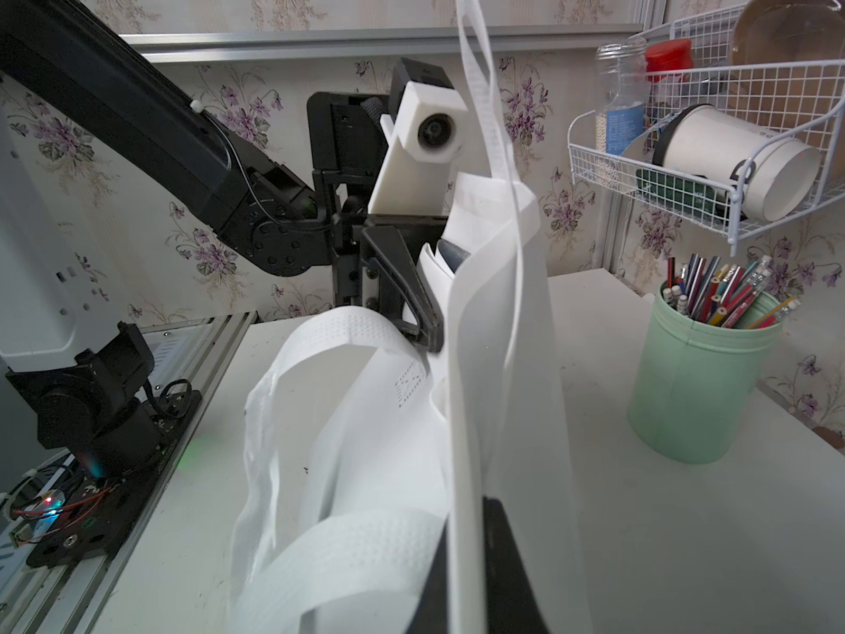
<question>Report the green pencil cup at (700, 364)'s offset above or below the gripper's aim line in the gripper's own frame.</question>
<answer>0.091 meters down</answer>
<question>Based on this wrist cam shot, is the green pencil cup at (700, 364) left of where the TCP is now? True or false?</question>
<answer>false</answer>
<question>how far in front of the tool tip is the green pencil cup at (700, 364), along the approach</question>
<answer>around 0.206 meters</answer>
